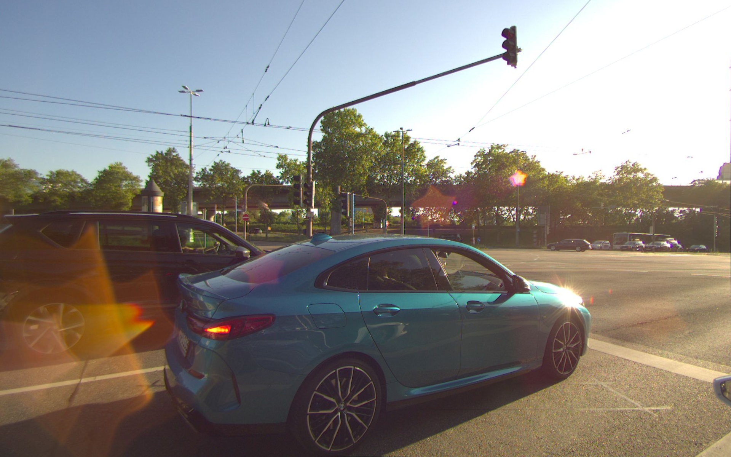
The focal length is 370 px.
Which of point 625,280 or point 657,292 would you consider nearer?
point 657,292

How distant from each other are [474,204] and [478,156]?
373 inches

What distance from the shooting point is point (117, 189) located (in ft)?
246

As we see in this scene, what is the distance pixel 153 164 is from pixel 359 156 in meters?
41.3

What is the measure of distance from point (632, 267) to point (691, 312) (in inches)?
432

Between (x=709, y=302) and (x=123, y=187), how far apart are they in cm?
8880

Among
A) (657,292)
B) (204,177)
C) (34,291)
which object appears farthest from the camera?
(204,177)

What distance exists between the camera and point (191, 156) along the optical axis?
34.2 meters

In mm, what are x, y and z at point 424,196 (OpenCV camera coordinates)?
(11558, -6971, 77604)

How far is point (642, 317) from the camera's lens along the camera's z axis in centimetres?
678

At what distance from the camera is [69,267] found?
4.31m

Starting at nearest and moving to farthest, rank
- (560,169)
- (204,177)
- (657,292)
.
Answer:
1. (657,292)
2. (560,169)
3. (204,177)

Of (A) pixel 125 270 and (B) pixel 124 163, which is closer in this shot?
(A) pixel 125 270

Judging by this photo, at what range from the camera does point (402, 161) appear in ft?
175

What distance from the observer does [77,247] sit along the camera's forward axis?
4.45 metres

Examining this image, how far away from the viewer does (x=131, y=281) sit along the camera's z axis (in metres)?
4.62

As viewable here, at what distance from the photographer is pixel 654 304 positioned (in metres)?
8.02

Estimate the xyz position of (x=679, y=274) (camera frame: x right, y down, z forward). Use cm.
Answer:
(1143, 154, 1377)

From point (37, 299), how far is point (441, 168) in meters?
75.7

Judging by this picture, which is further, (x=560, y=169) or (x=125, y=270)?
(x=560, y=169)

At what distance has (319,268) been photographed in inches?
103

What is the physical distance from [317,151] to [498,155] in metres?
35.5

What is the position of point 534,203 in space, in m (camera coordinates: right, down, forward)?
(29.43, -4.68, 66.39)
